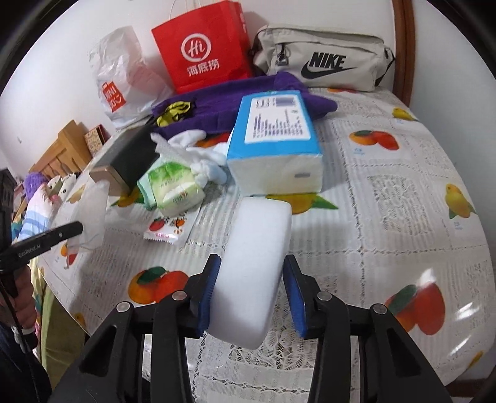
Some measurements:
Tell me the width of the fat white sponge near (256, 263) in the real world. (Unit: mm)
31 millimeters

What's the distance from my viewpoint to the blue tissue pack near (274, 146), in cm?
16.6 centimeters

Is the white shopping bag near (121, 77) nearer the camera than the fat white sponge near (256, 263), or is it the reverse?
The fat white sponge

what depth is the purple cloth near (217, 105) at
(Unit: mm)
387 millimeters

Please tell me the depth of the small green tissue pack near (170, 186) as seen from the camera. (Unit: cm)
20.2 centimeters

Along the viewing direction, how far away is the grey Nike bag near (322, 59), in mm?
320 millimeters

